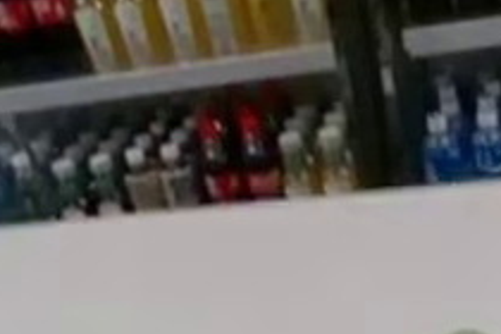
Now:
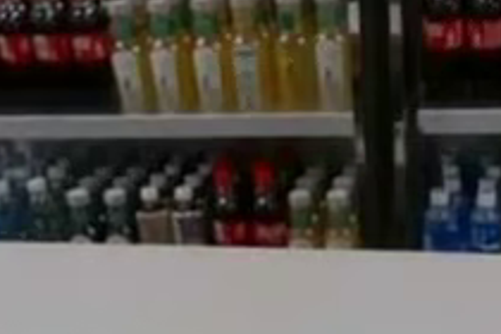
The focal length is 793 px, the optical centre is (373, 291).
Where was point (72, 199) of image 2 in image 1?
[59, 171]
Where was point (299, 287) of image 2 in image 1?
[267, 247]
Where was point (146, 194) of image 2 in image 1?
[132, 157]
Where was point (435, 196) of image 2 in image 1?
[432, 122]
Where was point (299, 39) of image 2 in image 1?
out of view
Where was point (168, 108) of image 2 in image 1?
[141, 63]
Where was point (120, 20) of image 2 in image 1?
out of view
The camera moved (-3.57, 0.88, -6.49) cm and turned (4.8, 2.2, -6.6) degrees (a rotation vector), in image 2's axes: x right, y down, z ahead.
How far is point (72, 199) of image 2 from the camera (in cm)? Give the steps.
Match in image 1: (59, 171)
Lens distortion: small
Corrected for the turn = (59, 171) rotated by (-4.8, -2.2, 6.6) degrees = (39, 200)
Disparity in x = 39 − 72 = -33 px
Pixels from centre = 39 − 373 = -334 px
Depth = (focal length × move right − pixels from centre × move ahead) ÷ disparity = (793 × (-3.57) − (-334) × (-6.49)) ÷ (-33) = (-2831.01 − 2167.66) ÷ (-33) = -4998.67 ÷ (-33) = 151.5 cm
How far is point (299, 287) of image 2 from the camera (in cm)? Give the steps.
Match in image 1: (267, 247)
Lens distortion: small
Corrected for the turn = (267, 247) rotated by (-4.8, -2.2, 6.6) degrees = (238, 300)
Disparity in x = 238 − 299 = -61 px
Pixels from centre = 238 − 373 = -135 px
Depth = (focal length × move right − pixels from centre × move ahead) ÷ disparity = (793 × (-3.57) − (-135) × (-6.49)) ÷ (-61) = (-2831.01 − 876.15) ÷ (-61) = -3707.16 ÷ (-61) = 60.8 cm
